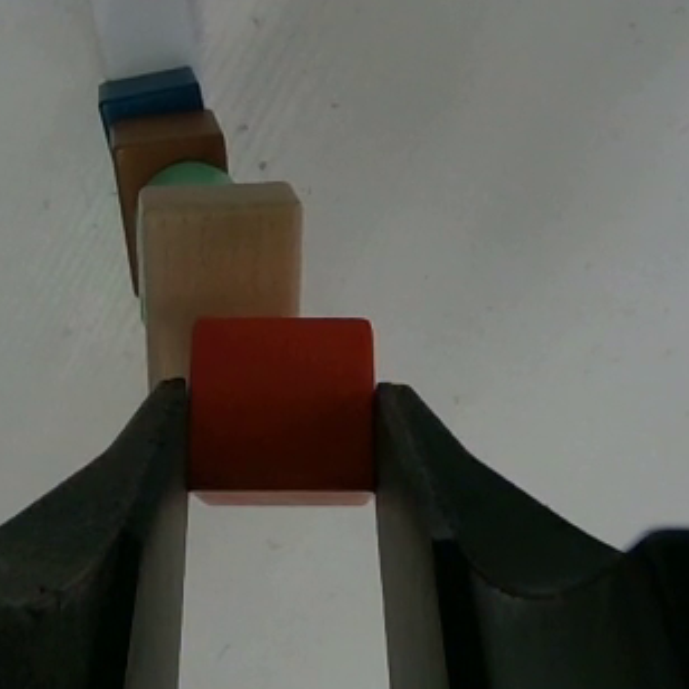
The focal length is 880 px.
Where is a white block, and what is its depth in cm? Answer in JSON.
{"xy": [142, 10], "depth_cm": 28.2}
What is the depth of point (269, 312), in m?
0.171
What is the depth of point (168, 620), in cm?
11.5
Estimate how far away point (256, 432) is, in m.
0.141
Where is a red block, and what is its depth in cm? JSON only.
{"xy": [282, 399], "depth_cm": 14.2}
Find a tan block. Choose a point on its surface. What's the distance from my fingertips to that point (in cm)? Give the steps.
Where the fingertips would meet: at (291, 377), depth: about 14.9 cm
Tan block: at (220, 247), depth: about 16.6 cm
Ahead = object depth - fingertip depth = 16.6 - 14.9 = 1.7 cm
Right of the fingertips: about -1.4 cm
Down from the fingertips: about -2.2 cm
Total distance = sqrt(ahead^2 + right^2 + down^2) = sqrt(1.7^2 + (-1.4)^2 + (-2.2)^2) = 3.1 cm
